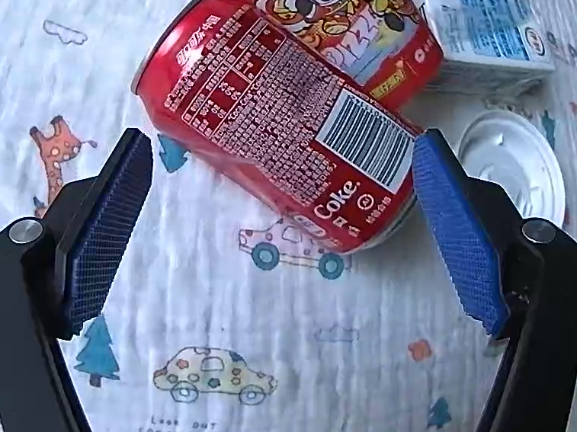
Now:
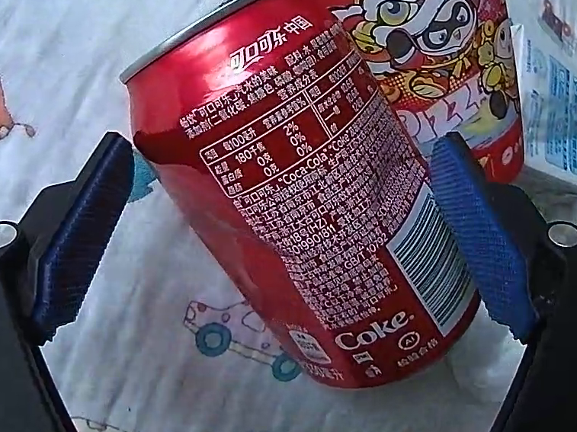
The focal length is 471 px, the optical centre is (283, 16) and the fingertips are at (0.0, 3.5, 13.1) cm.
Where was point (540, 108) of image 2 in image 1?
[454, 17]
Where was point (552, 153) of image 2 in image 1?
[480, 47]
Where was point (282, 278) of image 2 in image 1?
[264, 180]
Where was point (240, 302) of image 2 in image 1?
[276, 222]
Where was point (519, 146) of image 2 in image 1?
[431, 46]
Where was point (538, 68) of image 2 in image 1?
out of view
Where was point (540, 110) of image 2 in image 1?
[454, 18]
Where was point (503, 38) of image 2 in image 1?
out of view
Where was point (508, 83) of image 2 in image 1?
[397, 5]
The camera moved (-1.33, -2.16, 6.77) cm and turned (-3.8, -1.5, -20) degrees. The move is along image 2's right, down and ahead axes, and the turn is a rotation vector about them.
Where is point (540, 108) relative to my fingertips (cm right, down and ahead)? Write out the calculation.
Match in image 1: (454, 17)
Lens distortion: too large to triangulate
Estimated depth: about 18.2 cm
Right of the camera: about 11.3 cm
Down from the camera: about 4.0 cm
Offset = (right, down, depth) - fingertips = (11.3, 4.0, 18.2) - (0.0, 3.5, 13.1) = (11.3, 0.5, 5.1) cm
Between the fingers? no
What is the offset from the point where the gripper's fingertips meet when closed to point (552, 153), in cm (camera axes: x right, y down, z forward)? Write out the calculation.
Match in image 1: (480, 47)
Lens distortion: too large to triangulate
Estimated depth: about 18.1 cm
Right of the camera: about 12.1 cm
Down from the camera: about 6.2 cm
Offset = (right, down, depth) - fingertips = (12.1, 6.2, 18.1) - (0.0, 3.5, 13.1) = (12.1, 2.7, 5.0) cm
Between the fingers? no
